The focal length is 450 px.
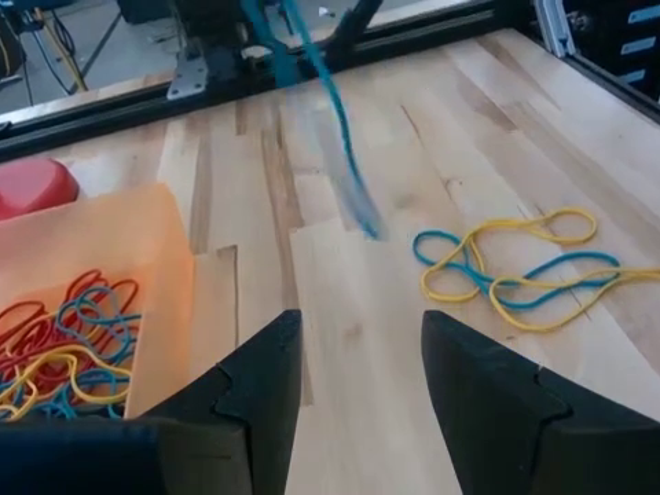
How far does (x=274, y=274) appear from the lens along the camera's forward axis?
33.1 cm

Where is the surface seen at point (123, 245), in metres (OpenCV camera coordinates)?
(-0.166, -0.002, 0.353)

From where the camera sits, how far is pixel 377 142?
430 mm

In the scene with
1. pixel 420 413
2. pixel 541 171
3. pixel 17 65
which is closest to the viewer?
pixel 420 413

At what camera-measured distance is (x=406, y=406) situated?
0.240 m

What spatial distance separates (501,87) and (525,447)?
0.467 metres

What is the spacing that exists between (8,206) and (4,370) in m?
0.205

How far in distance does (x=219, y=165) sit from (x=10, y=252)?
0.198 metres

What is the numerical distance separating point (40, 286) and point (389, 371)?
0.978 feet

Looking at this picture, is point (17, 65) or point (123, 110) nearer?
point (123, 110)

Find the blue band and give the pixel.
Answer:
(340, 131)

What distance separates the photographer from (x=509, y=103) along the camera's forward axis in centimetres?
43.6

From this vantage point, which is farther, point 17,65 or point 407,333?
point 17,65

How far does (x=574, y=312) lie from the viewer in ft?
0.855

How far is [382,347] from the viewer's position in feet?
0.883

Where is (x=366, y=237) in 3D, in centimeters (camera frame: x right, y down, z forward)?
(2.8, -0.8, 34.0)

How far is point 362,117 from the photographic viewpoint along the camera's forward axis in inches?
18.56

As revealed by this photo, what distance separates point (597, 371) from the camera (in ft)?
0.767
